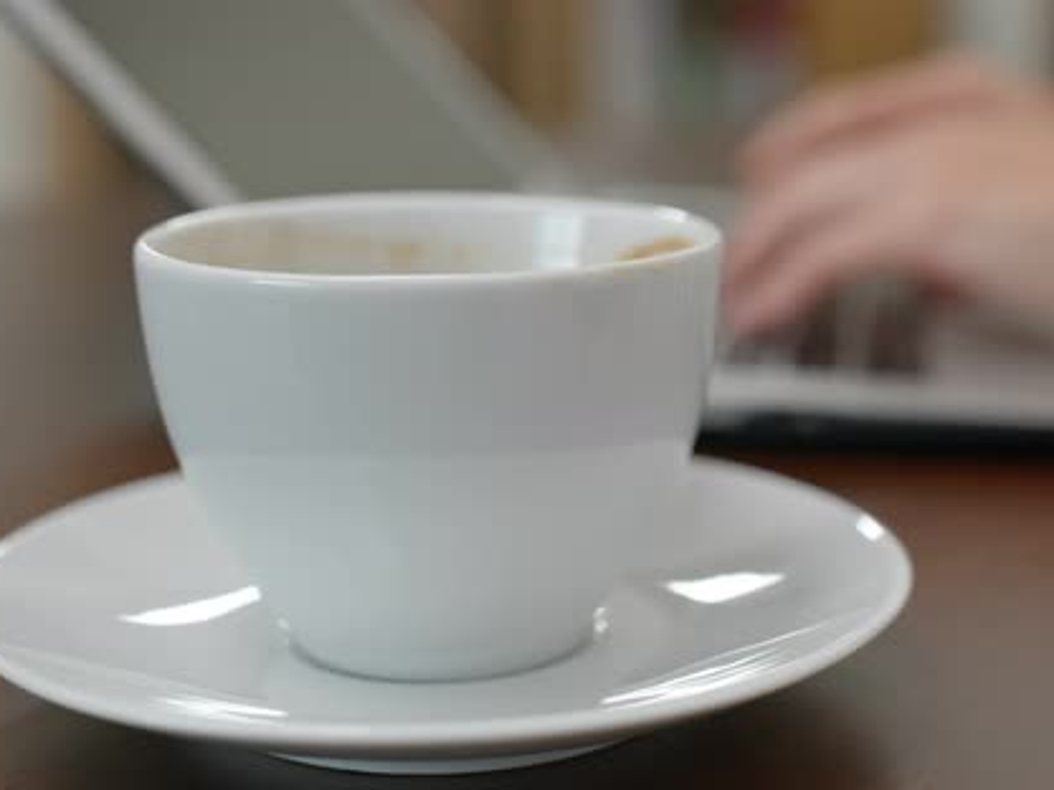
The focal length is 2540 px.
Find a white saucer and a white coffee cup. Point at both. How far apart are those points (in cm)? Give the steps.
White saucer: at (247, 682), depth ≈ 38.9 cm
White coffee cup: at (431, 411), depth ≈ 37.1 cm
Gap across the image ≈ 5.1 cm
Depth gap = 38.9 - 37.1 = 1.8 cm
Straight-line distance = √(gap across the image² + depth gap²) = √(5.1² + 1.8²) = 5.4 cm
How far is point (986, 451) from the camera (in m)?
0.558
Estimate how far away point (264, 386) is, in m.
0.375
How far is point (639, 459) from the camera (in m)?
0.397
